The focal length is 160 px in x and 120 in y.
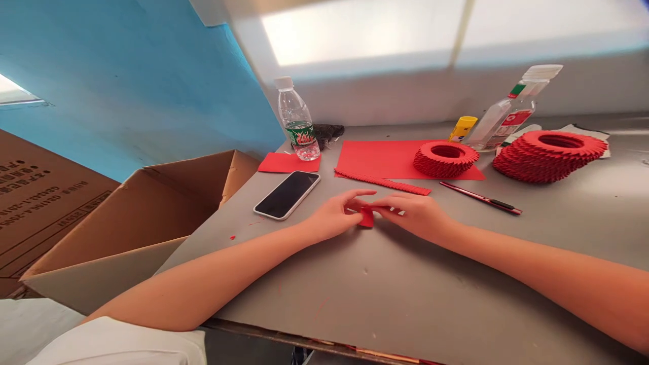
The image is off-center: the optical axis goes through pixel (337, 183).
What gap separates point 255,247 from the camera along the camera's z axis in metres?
0.18

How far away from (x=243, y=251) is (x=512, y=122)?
1.819 feet

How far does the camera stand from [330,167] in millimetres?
402

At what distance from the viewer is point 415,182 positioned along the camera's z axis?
13.24 inches

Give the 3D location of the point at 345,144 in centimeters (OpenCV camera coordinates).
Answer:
(2.6, -15.9, 48.8)

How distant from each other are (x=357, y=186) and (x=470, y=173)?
23.8cm

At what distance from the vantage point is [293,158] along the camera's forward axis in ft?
1.46

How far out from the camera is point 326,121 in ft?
1.80

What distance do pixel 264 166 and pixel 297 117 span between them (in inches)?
6.95

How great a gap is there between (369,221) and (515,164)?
324mm

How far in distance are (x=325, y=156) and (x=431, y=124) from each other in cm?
38.0

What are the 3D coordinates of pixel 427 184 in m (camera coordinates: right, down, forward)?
(0.188, 0.003, 0.331)

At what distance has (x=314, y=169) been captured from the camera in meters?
0.40

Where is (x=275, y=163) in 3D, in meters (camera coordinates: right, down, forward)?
(-0.162, -0.069, 0.417)

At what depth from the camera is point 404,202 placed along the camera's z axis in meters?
0.20

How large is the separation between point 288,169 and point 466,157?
0.38 m

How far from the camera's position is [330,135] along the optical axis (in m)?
0.51

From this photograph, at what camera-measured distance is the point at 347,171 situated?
0.37m
